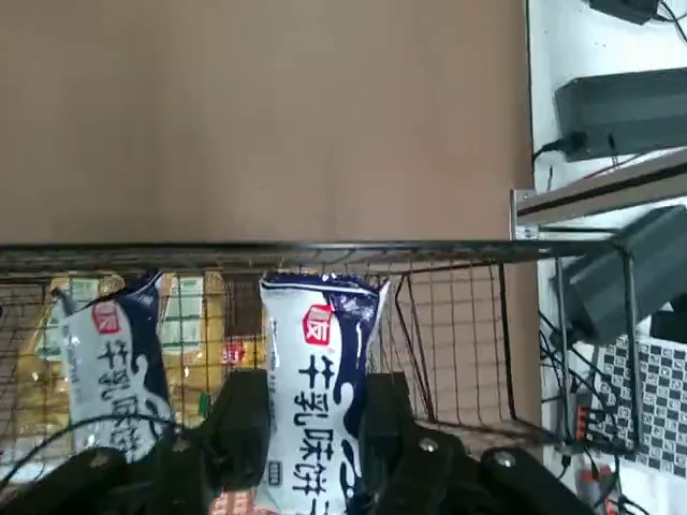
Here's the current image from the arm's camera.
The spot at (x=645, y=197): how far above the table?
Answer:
225 millimetres.
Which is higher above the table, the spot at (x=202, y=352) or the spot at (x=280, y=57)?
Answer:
The spot at (x=202, y=352).
